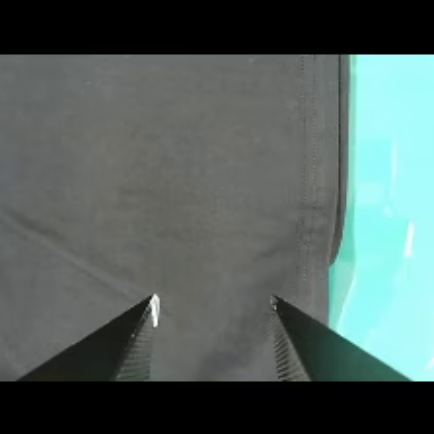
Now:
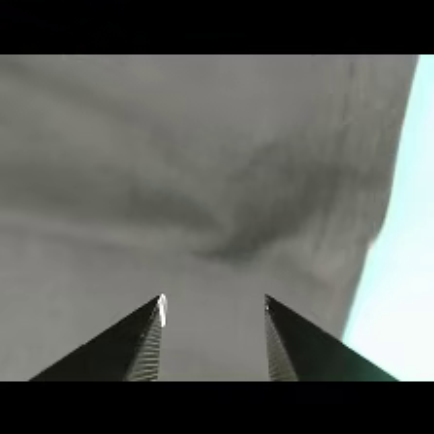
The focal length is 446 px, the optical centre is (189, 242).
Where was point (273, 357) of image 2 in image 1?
on the gripper
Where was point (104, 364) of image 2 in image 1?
on the gripper
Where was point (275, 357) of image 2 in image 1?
on the gripper
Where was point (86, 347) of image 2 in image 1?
on the gripper
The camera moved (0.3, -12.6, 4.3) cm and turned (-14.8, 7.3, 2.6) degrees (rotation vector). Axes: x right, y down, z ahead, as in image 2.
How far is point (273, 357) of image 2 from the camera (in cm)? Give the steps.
Match in image 1: it moves with the camera, so can't triangulate
Estimated depth ≈ 15.7 cm
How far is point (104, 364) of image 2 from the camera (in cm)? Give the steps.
Match in image 1: it moves with the camera, so can't triangulate
Estimated depth ≈ 11.0 cm
